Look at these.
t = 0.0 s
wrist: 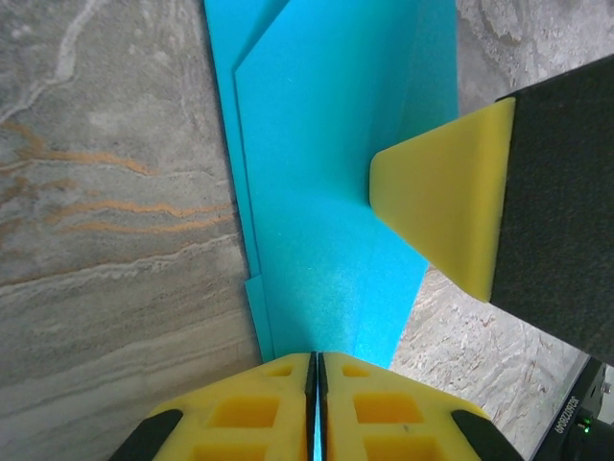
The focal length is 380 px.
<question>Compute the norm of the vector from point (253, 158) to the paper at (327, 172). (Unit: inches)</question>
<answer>about 0.8 inches</answer>
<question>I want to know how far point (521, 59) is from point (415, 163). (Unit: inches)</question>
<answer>about 4.9 inches</answer>
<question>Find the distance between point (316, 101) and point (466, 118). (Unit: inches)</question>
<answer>about 1.4 inches</answer>
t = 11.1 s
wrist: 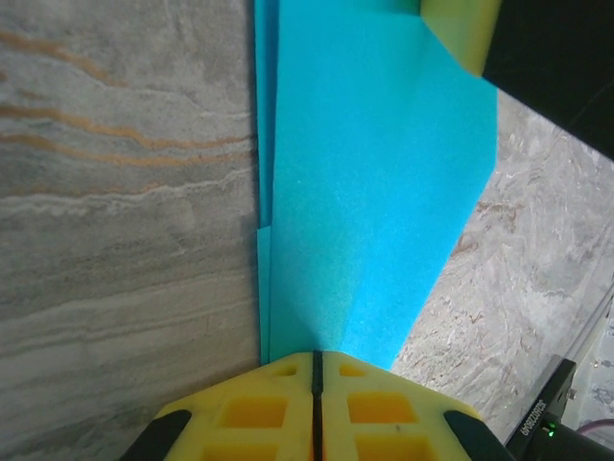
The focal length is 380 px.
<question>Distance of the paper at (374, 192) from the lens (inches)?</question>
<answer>about 3.6 inches</answer>
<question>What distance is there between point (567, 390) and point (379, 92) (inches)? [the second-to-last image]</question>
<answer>about 13.2 inches</answer>
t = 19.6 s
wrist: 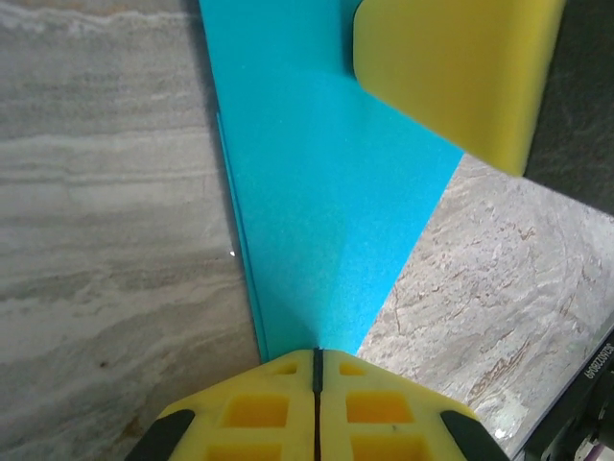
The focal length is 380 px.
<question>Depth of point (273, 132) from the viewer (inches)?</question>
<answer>about 2.8 inches</answer>
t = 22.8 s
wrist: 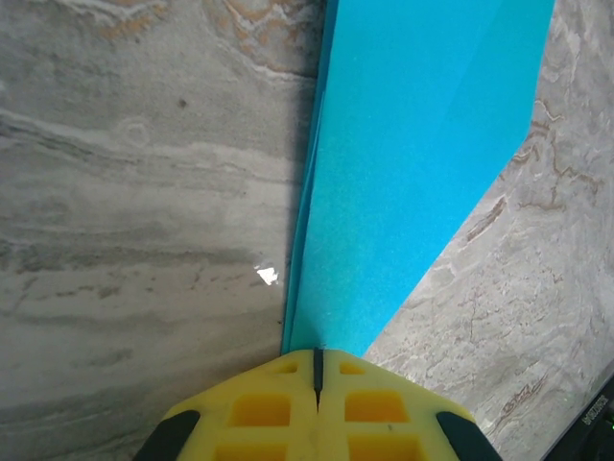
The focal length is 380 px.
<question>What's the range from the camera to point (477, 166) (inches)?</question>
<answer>about 4.6 inches</answer>
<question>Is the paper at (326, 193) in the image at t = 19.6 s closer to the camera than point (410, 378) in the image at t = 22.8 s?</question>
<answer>yes</answer>
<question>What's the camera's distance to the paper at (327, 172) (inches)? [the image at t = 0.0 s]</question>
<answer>about 3.7 inches</answer>
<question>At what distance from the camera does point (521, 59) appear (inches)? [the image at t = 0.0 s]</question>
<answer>about 6.4 inches</answer>
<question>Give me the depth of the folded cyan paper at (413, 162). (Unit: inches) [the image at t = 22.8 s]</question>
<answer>about 3.9 inches</answer>
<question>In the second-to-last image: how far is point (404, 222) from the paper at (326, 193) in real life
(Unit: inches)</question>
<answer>about 1.2 inches</answer>
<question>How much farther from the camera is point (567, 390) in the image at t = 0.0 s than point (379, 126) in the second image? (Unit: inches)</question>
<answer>8.9 inches</answer>
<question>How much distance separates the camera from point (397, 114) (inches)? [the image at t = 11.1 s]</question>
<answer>about 3.5 inches</answer>
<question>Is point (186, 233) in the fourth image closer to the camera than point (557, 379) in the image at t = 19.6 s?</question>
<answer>yes</answer>
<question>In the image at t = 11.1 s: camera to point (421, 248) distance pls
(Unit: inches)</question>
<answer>about 4.5 inches</answer>
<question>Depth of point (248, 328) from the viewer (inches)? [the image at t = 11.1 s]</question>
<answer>about 3.1 inches</answer>
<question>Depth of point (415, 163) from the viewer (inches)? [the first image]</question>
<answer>about 3.1 inches</answer>
